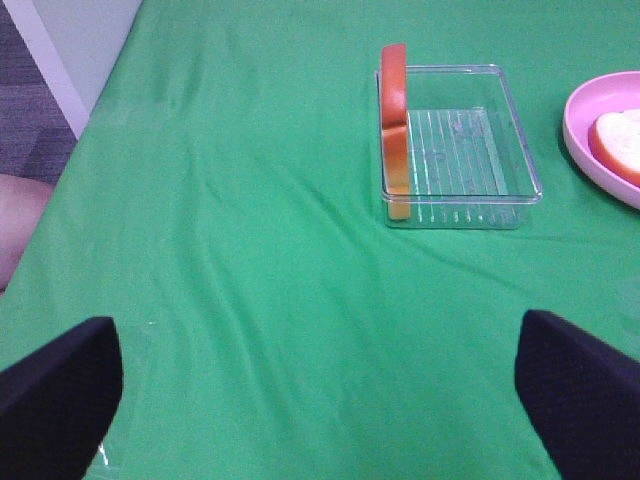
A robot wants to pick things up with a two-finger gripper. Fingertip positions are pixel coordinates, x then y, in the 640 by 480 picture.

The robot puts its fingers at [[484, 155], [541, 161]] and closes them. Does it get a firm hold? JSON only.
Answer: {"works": true}

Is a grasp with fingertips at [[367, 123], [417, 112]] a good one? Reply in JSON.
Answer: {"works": true}

